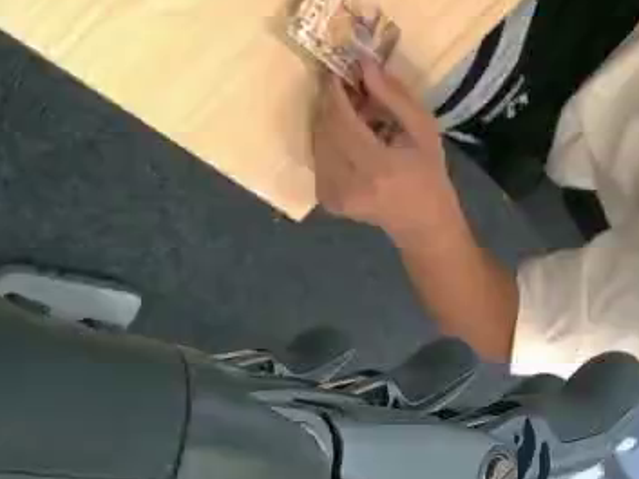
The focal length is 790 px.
Prompt: What is the depth value of the card at pixel (337,22)? Answer in a sentence.
Response: The depth is 20 inches.

Prompt: Find the distance between the card at pixel (337,22) and the spot at pixel (160,185). Answer in a sentence.
Response: They're about 36 inches apart.

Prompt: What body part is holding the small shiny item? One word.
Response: Hand

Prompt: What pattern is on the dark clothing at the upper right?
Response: Pale stripes

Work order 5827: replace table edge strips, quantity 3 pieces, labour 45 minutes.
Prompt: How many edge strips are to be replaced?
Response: The work order calls for 3 pieces.

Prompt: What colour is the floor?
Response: The floor is dark grey.

